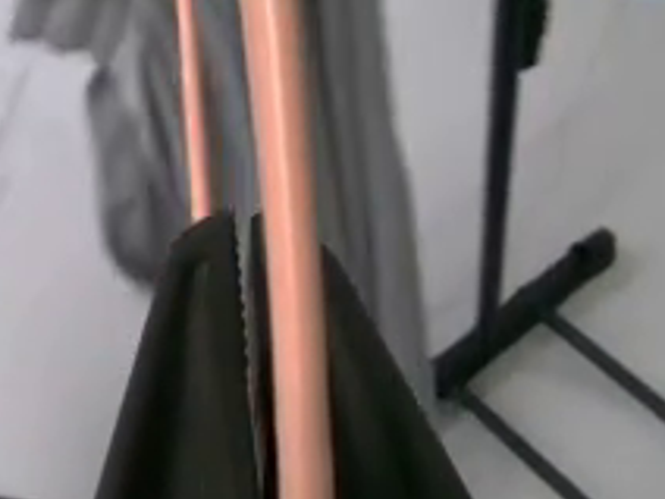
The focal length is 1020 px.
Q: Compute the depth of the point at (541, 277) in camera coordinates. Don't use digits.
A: One hundred twenty-seven centimetres.
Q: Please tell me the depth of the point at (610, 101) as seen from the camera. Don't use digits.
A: One hundred forty-four centimetres.
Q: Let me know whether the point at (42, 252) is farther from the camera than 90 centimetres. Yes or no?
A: Yes.
